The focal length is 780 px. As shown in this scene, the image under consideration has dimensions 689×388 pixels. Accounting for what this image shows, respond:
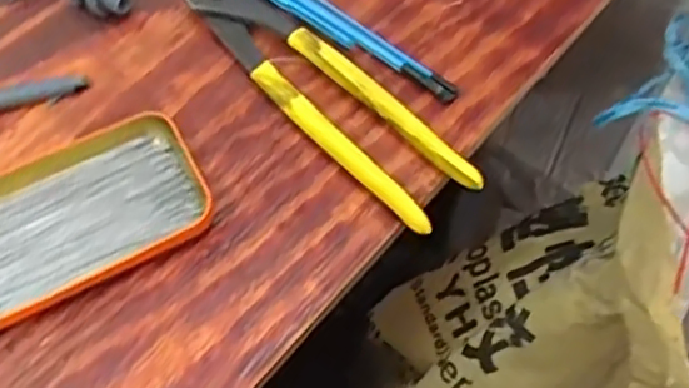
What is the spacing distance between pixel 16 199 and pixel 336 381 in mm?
658

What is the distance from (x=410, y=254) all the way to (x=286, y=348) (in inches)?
29.41

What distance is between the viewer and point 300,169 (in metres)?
0.412

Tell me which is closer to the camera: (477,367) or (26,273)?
(26,273)

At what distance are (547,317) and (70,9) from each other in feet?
1.356

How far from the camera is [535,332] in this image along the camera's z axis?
2.059 ft

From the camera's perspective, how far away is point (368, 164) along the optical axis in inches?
15.54

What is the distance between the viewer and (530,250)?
0.797m

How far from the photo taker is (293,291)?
0.377 metres

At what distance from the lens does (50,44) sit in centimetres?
46.3

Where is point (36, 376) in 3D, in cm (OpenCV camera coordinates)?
(-14.2, 8.4, 35.5)

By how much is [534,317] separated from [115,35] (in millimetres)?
381

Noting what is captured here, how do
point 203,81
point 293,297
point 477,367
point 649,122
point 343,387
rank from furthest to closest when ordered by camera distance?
point 343,387 > point 477,367 > point 649,122 > point 203,81 > point 293,297

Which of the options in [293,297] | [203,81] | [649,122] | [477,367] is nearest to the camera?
[293,297]

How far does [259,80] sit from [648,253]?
25.1 cm

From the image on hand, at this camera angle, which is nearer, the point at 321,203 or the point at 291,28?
the point at 321,203

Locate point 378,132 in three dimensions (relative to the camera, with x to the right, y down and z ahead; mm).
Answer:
(18, -34, 426)

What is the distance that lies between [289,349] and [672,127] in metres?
0.326

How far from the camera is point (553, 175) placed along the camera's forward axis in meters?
1.141

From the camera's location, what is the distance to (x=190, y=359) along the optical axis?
359mm

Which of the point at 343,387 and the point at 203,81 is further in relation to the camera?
the point at 343,387

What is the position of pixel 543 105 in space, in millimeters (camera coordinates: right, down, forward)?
(261, -116, 1033)

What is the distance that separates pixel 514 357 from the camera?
662mm
